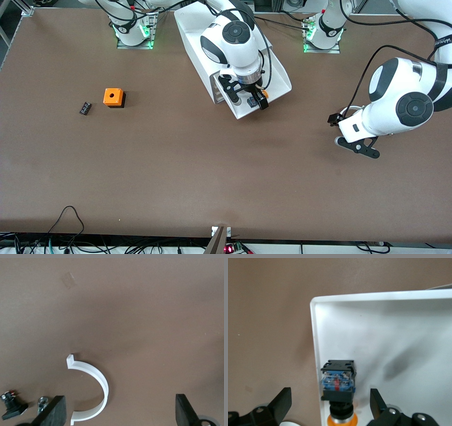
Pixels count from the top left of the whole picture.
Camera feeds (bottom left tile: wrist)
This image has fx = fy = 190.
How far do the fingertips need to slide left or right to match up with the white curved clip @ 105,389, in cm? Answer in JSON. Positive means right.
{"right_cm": -5.7}
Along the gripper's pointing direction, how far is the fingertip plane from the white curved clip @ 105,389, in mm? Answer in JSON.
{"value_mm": 266}
